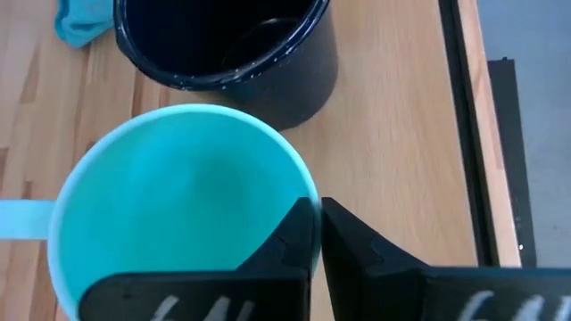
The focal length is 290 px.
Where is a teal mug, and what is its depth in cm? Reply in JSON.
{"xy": [183, 188], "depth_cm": 13.3}
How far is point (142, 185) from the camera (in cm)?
11.8
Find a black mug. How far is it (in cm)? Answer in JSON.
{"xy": [246, 49], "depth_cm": 20.9}
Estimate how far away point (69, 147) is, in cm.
42.1
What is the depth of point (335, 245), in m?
0.078
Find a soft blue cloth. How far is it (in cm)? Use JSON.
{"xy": [84, 17], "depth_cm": 41.2}
